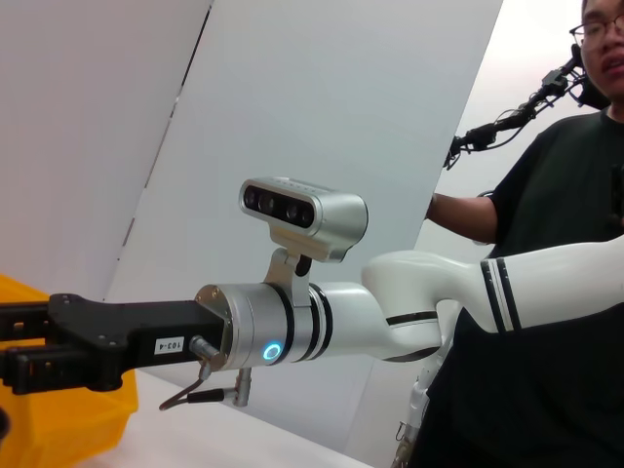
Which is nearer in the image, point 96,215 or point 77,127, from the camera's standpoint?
point 77,127

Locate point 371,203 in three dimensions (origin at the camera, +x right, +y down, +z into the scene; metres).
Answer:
(0.095, -0.048, 0.851)

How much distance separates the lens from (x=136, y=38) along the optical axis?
716mm

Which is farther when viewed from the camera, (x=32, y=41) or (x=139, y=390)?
(x=139, y=390)

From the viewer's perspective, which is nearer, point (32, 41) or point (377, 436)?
point (32, 41)

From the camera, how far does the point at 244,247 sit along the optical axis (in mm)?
864

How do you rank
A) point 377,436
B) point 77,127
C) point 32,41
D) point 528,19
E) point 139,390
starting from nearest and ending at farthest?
point 32,41
point 77,127
point 139,390
point 528,19
point 377,436

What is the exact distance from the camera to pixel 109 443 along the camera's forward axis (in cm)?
51.4

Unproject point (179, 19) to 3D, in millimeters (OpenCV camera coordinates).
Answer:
(-166, -289, 792)

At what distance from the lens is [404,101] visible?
84.4 cm

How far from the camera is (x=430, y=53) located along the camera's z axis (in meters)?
0.84

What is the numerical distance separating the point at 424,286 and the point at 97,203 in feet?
1.47

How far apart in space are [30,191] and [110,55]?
17.8cm

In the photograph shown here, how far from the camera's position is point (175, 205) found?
0.87 metres

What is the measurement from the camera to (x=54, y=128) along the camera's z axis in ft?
2.08

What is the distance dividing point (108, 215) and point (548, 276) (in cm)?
55.8

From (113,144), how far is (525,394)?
662 millimetres

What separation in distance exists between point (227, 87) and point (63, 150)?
27.9 centimetres

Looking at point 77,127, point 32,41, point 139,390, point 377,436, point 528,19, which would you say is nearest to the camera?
point 32,41

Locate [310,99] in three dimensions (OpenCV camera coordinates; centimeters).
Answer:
(0.7, -19.7, 85.2)

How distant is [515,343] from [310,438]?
0.33 metres

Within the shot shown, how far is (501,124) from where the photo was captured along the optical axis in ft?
3.97

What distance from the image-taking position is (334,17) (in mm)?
846
